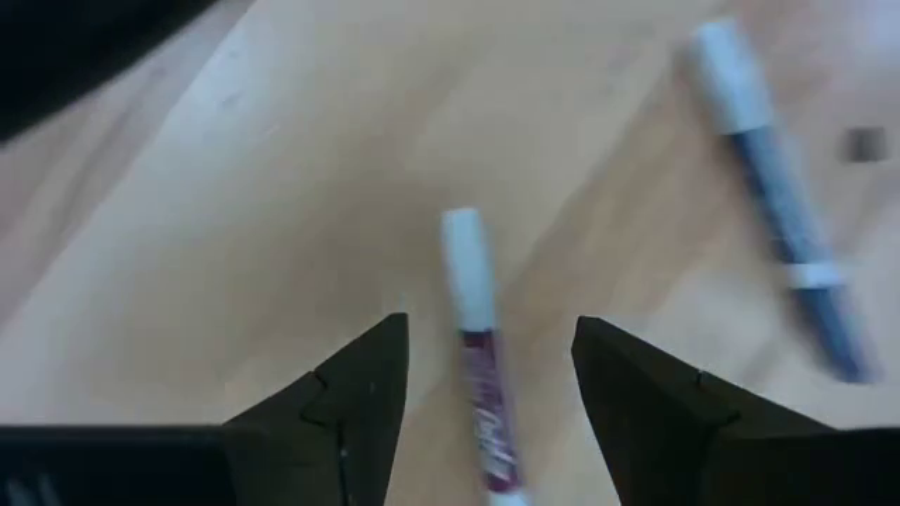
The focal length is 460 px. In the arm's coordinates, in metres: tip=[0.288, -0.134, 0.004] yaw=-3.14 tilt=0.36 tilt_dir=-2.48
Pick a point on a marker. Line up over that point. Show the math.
Marker: at (467, 257)
Where the gripper would land: (476, 321)
Error right in the picture ≈ -0.003 m
Error up in the picture ≈ 0.017 m
Picture right, in the arm's axes = (cos(yaw), sin(yaw)) = (cos(-3.14), sin(-3.14)) = (-1.000, -0.002)
Picture up, in the arm's axes = (-sin(yaw), cos(yaw)) = (0.002, -1.000)
Move = error right · picture right + error up · picture up = -0.003 · (-1.000, -0.002) + 0.017 · (0.002, -1.000) = (0.003, -0.017) m
Target = tip + move = (0.288, -0.134) + (0.003, -0.017) = (0.291, -0.151) m
Distance to move = √(0.003² + (-0.017)²) = 0.017 m
Lined up to begin with (within 0.02 m)? 0.017 < 0.02, so yes
